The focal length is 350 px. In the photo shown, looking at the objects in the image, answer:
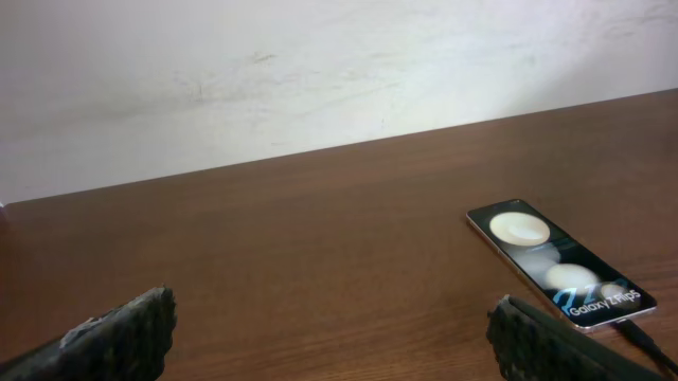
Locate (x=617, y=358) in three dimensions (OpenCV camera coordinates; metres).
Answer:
(0.051, 0.031, 0.062)

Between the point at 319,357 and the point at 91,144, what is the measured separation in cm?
55.5

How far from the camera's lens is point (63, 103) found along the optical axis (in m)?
0.55

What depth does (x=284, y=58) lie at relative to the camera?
0.55 m

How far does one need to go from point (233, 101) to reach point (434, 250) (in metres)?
0.41

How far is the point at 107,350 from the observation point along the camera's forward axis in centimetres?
6.9

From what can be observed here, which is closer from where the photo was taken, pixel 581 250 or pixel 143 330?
pixel 143 330

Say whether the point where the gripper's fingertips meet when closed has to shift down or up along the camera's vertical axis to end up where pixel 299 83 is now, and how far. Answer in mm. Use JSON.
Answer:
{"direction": "up", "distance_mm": 213}

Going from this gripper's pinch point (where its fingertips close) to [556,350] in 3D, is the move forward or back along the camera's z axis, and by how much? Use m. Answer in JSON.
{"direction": "back", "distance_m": 0.023}

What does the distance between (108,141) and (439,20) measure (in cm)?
58.5

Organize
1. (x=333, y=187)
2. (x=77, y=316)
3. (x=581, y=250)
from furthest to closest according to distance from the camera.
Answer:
(x=333, y=187) > (x=77, y=316) > (x=581, y=250)

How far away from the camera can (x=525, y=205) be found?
0.39m

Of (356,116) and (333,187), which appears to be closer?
(333,187)

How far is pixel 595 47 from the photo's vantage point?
58.7 centimetres

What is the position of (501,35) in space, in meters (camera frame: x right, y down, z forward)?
(0.267, -0.257, 0.563)

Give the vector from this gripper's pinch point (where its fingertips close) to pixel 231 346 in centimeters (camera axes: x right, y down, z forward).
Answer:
(-9.1, 9.9, 19.6)

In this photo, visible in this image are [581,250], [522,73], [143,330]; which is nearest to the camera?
[143,330]

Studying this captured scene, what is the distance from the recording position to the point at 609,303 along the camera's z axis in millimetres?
268

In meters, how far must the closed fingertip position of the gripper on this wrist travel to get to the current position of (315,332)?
0.22

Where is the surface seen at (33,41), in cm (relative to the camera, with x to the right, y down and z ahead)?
(-44.8, -21.9, 49.9)

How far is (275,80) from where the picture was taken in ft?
1.85

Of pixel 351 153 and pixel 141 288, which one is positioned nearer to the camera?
pixel 141 288

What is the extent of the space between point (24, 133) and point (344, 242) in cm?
57.3

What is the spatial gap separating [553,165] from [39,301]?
2.139 feet

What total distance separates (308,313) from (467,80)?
0.49 meters

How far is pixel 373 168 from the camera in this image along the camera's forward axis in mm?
535

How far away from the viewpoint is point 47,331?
0.34m
